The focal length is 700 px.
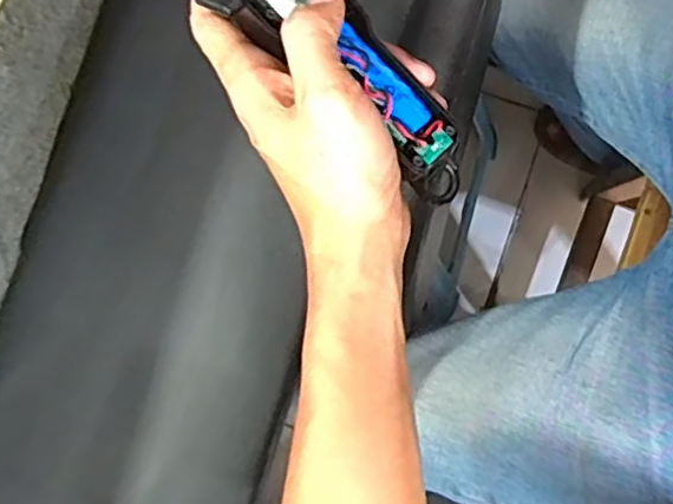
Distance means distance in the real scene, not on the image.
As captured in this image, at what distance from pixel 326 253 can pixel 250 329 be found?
21.7cm

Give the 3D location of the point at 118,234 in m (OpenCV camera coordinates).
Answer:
(-0.143, -0.014, 0.511)

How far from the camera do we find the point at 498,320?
0.577 meters

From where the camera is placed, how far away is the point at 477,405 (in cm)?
53.9

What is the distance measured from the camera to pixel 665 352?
482 millimetres

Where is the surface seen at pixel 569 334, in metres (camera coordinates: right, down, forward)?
(0.179, 0.064, 0.529)

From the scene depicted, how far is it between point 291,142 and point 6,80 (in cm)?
36.2

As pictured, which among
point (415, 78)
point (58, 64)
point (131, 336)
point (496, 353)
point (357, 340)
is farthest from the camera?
point (58, 64)

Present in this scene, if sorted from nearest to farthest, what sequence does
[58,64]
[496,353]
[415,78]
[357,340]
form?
[357,340] < [415,78] < [496,353] < [58,64]

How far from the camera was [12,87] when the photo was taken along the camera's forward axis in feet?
1.893

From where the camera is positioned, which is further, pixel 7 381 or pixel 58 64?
pixel 58 64

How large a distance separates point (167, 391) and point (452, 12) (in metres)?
0.335

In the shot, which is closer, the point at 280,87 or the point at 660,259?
the point at 280,87

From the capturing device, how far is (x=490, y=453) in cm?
53.1

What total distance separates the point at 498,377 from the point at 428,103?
0.281 metres

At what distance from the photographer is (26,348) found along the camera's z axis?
512 millimetres

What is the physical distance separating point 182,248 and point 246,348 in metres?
0.081

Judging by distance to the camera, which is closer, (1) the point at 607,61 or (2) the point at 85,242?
(2) the point at 85,242

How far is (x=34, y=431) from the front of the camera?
50.0 centimetres

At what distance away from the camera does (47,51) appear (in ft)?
1.983

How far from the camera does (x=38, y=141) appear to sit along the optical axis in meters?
0.638

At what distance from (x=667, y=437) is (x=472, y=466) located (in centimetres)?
14.6

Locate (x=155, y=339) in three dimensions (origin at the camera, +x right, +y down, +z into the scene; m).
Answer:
(-0.115, 0.055, 0.501)
